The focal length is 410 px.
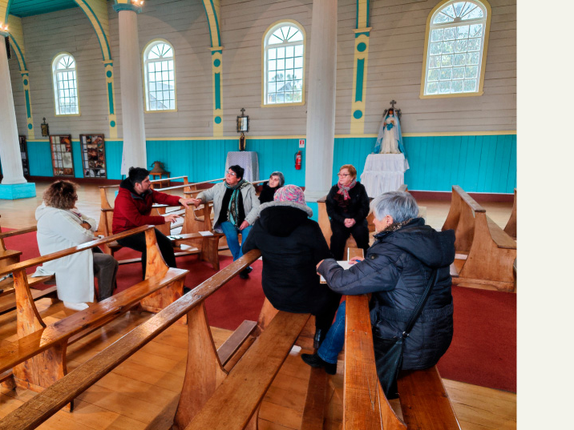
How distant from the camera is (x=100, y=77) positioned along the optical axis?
12.0 meters

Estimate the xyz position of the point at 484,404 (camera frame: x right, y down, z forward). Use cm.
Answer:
(102, 99, 232)

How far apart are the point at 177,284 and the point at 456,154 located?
8.20 metres

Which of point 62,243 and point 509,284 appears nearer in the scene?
point 62,243

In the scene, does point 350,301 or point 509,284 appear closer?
point 350,301

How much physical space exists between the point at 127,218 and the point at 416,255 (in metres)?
2.62

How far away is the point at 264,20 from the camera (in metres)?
10.3

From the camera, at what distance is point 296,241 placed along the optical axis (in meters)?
2.32

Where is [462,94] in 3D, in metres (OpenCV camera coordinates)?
(3.70, -2.59, 9.46)

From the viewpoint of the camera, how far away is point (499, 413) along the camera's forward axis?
225 centimetres

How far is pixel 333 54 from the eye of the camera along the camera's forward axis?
6.20 m

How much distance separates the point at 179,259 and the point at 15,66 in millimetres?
12685

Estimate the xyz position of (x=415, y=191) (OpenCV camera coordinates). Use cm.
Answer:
(297, -54, 1018)

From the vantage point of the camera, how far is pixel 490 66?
924 centimetres

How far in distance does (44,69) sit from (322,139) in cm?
1098

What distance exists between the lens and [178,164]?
464 inches

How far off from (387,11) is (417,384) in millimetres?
9390

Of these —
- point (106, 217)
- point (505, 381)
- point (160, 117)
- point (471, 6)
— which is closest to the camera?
point (505, 381)

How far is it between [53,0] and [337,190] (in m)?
11.7

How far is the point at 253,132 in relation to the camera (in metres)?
10.9

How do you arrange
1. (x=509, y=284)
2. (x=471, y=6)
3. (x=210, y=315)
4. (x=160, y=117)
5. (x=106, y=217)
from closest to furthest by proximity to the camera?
(x=210, y=315) → (x=509, y=284) → (x=106, y=217) → (x=471, y=6) → (x=160, y=117)

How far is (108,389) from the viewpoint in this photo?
7.17ft
